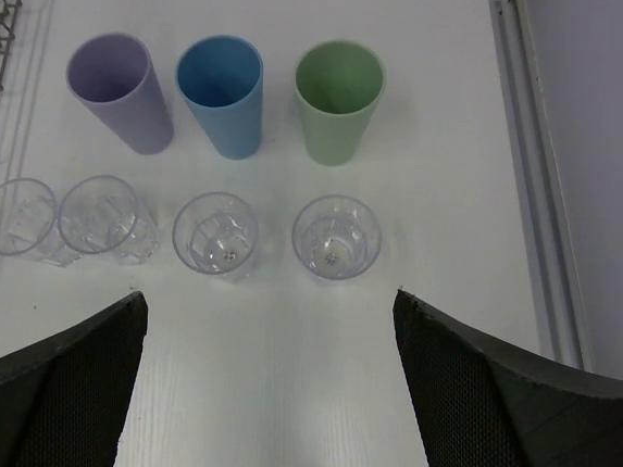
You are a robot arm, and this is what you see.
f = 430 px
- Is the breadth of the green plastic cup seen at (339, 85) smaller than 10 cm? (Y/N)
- Y
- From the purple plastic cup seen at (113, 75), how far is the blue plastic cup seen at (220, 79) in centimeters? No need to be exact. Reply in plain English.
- Approximately 12 cm.
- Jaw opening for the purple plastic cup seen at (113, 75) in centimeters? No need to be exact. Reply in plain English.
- Roughly 8 cm.
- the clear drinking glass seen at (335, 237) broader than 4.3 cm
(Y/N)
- Y
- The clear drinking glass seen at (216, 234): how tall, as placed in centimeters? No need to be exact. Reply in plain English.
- Its top is 8 cm up.
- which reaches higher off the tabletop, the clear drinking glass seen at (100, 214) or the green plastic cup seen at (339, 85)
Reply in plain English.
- The green plastic cup is taller.
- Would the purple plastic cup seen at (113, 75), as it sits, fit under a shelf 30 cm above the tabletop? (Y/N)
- Y
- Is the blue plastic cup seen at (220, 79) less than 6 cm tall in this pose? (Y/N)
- N
